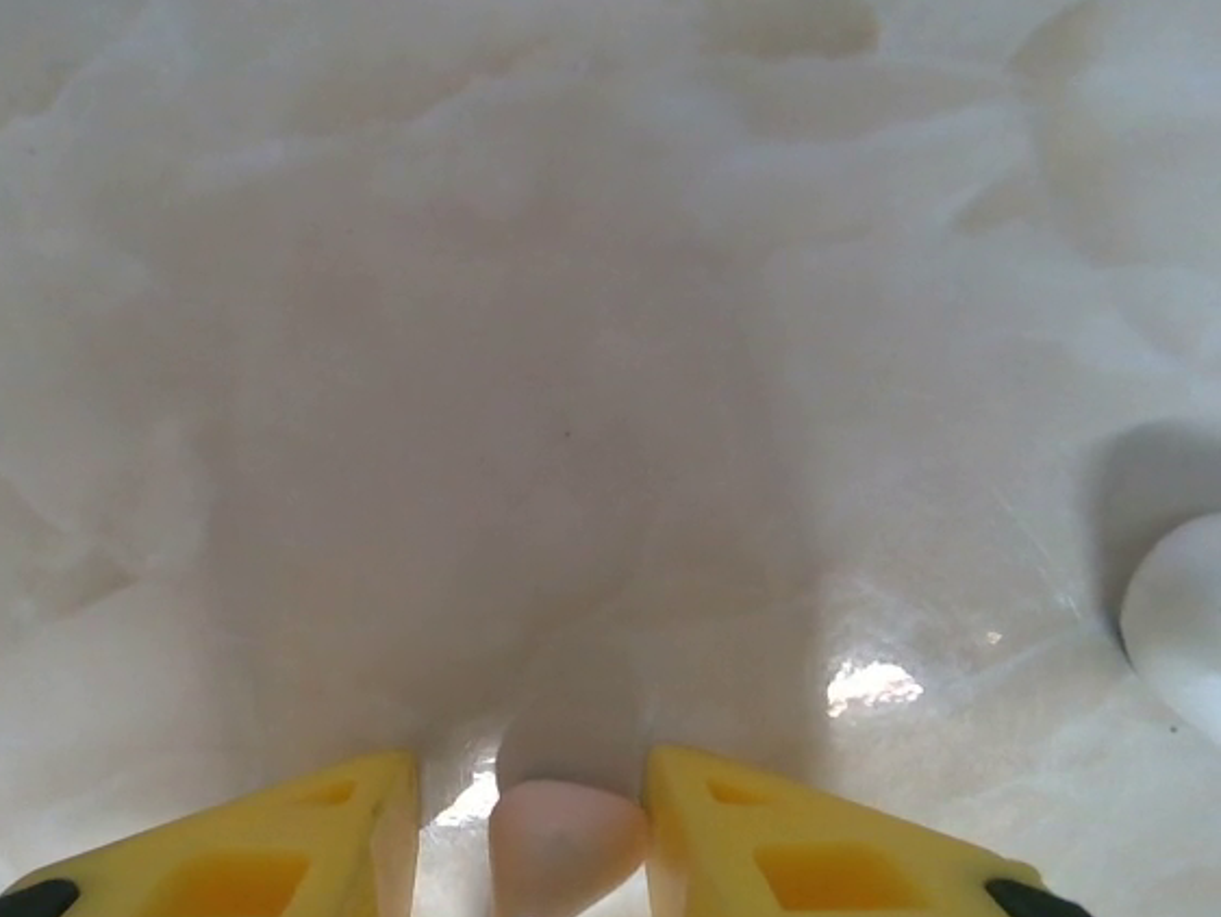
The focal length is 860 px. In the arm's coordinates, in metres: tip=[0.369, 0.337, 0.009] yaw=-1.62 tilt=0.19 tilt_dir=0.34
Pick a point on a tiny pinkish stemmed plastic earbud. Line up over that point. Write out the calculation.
Tiny pinkish stemmed plastic earbud: pixel (565, 844)
Going straight down, the gripper lands at: (532, 790)
Error right in the image ≈ 0.004 m
Error up in the image ≈ -0.002 m
Image right, in the arm's axes = (cos(yaw), sin(yaw)) = (cos(-1.62), sin(-1.62)) = (-0.049, -0.999)
Image up, in the arm's axes = (-sin(yaw), cos(yaw)) = (0.999, -0.049)
Move = error right * image right + error up * image up = 0.004 * (-0.049, -0.999) + (-0.002) * (0.999, -0.049) = (-0.002, -0.004) m
Target = tip + move = (0.369, 0.337) + (-0.002, -0.004) = (0.367, 0.333) m
Length of the move = sqrt((-0.002)^2 + (-0.004)^2) = 0.004 m
Lined up to begin with (within 0.02 m)? 0.004 < 0.02, so yes
